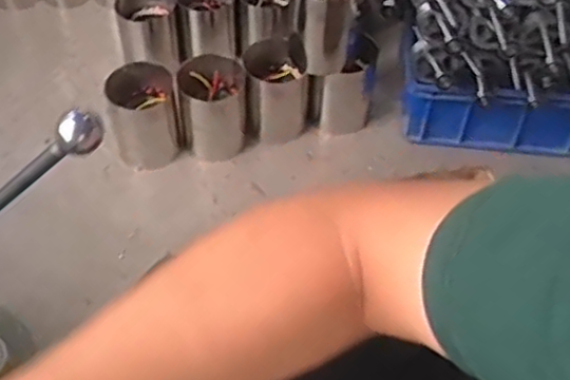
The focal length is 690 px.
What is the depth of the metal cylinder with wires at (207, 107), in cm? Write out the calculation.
Edges: (210, 53), (212, 162)
Actual size ≈ 19.8 cm
Size in pixels = √((212 - 210)² + (162 - 53)²) = 109 px
Distance = focal length × actual size / size in pixels = 690 × 19.8 / 109 = 125.3 cm
